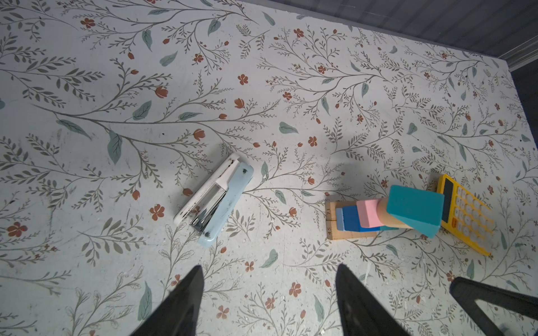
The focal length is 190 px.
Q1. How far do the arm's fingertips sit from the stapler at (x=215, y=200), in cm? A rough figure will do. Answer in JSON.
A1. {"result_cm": 14}

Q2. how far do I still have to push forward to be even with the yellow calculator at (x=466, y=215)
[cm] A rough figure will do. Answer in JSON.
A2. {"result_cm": 20}

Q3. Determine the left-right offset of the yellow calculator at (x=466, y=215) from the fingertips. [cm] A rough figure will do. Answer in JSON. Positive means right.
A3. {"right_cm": 35}

